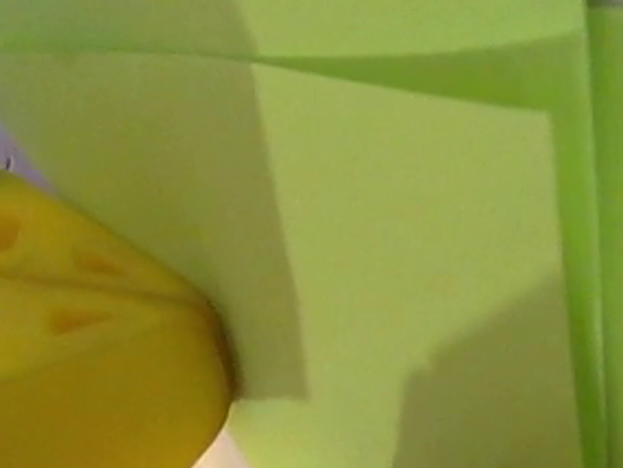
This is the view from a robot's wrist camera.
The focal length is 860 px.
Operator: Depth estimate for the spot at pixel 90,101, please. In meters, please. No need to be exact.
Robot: Somewhere near 0.10 m.
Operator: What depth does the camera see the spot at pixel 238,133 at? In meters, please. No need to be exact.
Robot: About 0.08 m.
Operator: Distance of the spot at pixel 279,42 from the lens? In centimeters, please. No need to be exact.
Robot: Around 7 cm.
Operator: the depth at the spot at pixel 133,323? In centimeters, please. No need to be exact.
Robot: It's roughly 8 cm from the lens.
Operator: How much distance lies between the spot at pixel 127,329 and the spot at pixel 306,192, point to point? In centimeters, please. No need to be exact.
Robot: Around 2 cm, point to point.
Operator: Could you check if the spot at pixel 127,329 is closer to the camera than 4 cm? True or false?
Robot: False.
